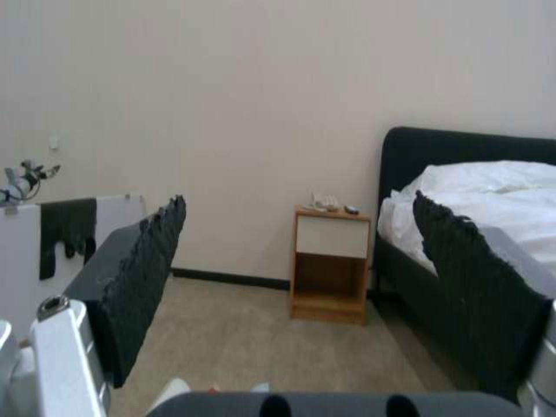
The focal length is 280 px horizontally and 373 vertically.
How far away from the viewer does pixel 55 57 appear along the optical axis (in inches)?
71.08

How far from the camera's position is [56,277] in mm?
1184

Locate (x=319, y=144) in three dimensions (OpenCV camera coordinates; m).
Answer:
(0.250, -0.289, 1.751)

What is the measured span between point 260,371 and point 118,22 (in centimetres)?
177.2

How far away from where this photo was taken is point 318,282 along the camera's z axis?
1.602 m

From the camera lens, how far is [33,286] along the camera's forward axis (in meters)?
1.091

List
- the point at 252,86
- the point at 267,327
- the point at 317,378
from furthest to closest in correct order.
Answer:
the point at 252,86 > the point at 267,327 > the point at 317,378

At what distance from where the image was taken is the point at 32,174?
1424 mm

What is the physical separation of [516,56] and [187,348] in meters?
2.148

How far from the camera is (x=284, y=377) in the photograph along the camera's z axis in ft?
3.459

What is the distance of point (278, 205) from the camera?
1.791m

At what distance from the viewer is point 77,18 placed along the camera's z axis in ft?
5.815

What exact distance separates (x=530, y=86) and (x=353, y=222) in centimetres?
128.6

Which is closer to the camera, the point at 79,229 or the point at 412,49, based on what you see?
the point at 79,229

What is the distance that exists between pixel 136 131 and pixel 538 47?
2.453m

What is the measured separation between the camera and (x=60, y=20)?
5.844 feet

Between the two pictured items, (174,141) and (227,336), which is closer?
(227,336)

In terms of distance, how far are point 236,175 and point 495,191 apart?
1344 mm

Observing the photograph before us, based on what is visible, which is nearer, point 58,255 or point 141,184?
point 58,255

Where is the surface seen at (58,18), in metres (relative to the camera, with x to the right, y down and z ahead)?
(-1.402, -0.890, 1.781)

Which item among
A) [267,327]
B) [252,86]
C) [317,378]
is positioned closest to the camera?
[317,378]

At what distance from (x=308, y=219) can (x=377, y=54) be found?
2.937 feet

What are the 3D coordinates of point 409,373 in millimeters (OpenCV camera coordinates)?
(532, 514, 1141)
